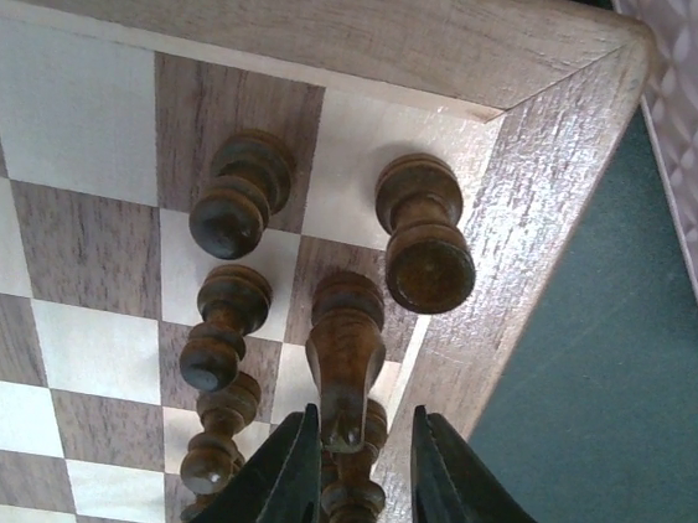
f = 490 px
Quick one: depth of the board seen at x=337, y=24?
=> The camera is 8.0 centimetres from the board seen at x=337, y=24.
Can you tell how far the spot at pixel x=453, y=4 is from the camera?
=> Somewhere near 7.8 centimetres.
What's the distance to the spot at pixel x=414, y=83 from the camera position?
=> I'd estimate 8.5 centimetres.
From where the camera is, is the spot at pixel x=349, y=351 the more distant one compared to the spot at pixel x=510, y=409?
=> no
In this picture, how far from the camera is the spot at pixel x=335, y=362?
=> The spot at pixel x=335, y=362 sits about 8.9 centimetres away.
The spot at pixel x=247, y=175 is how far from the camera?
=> The depth is 8.3 centimetres.
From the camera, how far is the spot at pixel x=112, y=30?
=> That's 8.3 centimetres.
